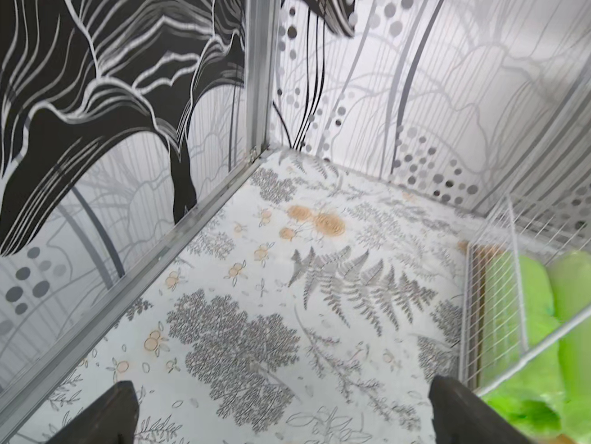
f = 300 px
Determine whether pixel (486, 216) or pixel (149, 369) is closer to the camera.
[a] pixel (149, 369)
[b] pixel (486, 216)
a
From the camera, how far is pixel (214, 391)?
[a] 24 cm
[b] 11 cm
a
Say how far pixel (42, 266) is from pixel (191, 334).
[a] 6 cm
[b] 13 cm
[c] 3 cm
b
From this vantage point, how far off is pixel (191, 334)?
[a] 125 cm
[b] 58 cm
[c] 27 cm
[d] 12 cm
c
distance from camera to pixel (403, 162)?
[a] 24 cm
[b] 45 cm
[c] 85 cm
b
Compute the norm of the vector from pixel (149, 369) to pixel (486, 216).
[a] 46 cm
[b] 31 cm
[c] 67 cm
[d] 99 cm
a
